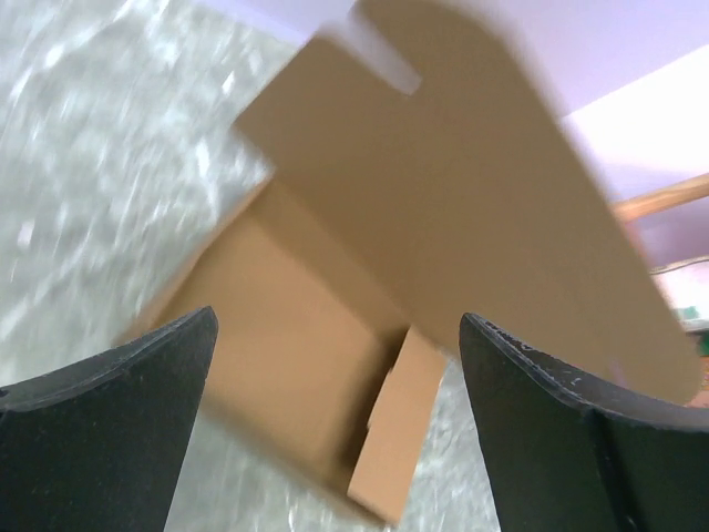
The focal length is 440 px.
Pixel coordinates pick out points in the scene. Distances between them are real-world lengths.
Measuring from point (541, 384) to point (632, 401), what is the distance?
0.61 inches

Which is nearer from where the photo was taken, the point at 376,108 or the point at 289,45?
the point at 376,108

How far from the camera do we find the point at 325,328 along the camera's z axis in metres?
0.458

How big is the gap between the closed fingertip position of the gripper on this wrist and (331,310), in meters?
0.323

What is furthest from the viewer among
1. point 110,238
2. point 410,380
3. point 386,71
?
point 410,380

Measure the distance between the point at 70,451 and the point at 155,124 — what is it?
0.378m

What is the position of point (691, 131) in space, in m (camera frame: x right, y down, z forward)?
(0.557, -0.226, 0.705)

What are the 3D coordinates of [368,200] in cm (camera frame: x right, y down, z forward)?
(1.2, -5.4, 33.9)

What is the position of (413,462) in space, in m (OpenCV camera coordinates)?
(0.057, 0.180, 0.402)

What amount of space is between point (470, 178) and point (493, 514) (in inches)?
19.11

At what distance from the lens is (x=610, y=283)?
0.283 m

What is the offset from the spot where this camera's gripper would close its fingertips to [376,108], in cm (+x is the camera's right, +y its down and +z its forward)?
(2.0, -11.6, 11.5)

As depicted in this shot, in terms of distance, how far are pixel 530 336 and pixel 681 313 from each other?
0.378m

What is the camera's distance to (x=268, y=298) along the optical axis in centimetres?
42.1

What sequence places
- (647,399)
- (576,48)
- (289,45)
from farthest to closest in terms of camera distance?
(576,48) > (289,45) > (647,399)

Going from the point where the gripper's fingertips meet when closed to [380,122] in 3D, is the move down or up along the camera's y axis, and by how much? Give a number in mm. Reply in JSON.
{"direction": "up", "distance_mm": 110}

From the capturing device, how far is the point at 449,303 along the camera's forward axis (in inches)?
15.53

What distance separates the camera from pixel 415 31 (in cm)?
21.6

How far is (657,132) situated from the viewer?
0.737 metres

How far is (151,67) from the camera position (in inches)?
15.87

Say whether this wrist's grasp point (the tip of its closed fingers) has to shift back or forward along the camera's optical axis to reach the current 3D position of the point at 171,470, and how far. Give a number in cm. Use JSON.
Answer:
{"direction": "back", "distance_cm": 3.4}

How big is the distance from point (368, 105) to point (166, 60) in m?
0.263

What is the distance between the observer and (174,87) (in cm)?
41.4

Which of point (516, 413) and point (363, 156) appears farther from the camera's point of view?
point (363, 156)

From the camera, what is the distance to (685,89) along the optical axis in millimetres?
709

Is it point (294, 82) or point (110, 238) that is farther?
point (110, 238)

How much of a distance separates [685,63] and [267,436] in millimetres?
855
